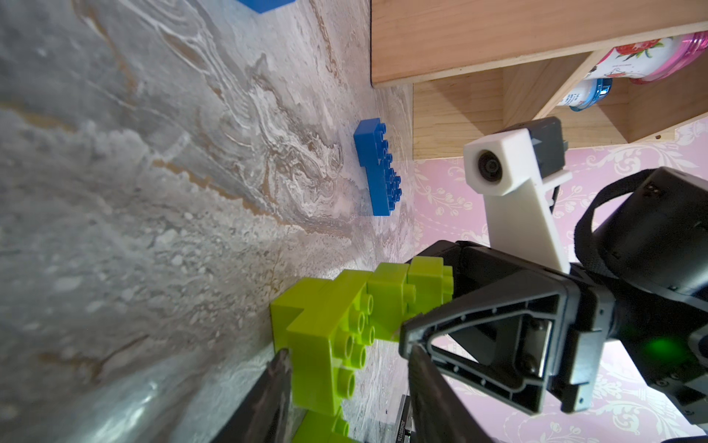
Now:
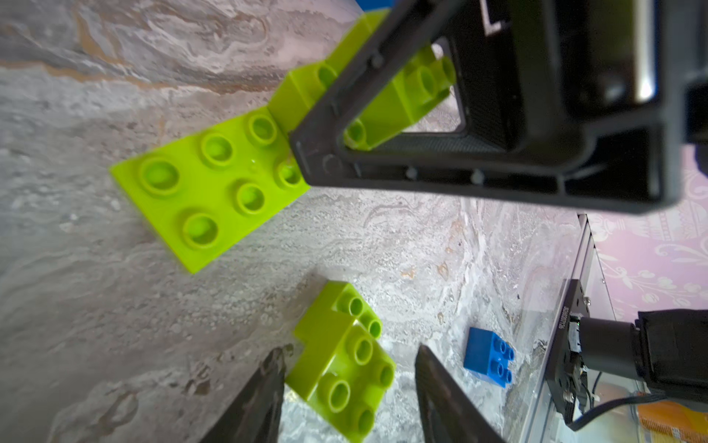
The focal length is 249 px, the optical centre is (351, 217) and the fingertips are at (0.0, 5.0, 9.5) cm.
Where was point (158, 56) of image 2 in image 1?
[290, 200]
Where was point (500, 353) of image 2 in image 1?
out of view
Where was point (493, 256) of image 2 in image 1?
[382, 375]
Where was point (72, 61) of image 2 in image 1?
[255, 198]
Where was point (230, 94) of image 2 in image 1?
[311, 234]
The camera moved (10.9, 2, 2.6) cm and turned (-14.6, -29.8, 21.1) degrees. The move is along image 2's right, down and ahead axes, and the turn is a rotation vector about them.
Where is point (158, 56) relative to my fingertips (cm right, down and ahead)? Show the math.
Same point in image 1: (290, 200)
Lens distortion: small
With the camera's turn undone = (290, 200) rotated by (14.6, 29.8, -21.1) degrees = (406, 133)
Shift in x = 406 - 158 = 248 px
Pixels from centre = 406 - 351 = 55 px
Depth = (focal length · move right - pixels from centre · move ahead) / shift = (249 · 10.9 - 55 · 2.6) / 248 = (2714.1 - 143) / 248 = 2571.1 / 248 = 10.4 cm
Right of the camera ≈ -8.1 cm
Down from the camera ≈ -6.3 cm
From the fingertips = (right, down, depth) - fingertips = (-8.1, -6.3, 10.4) - (0.0, 5.0, 9.5) = (-8.1, -11.3, 0.9) cm
Between the fingers? no
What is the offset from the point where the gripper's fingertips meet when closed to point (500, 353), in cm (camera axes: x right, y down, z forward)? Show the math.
Same point in image 1: out of view, so can't triangulate
Estimated depth ≈ 20.2 cm
Right of the camera ≈ 12.1 cm
Down from the camera ≈ 10.4 cm
From the fingertips = (right, down, depth) - fingertips = (12.1, 10.4, 20.2) - (0.0, 5.0, 9.5) = (12.1, 5.4, 10.7) cm
Between the fingers? no
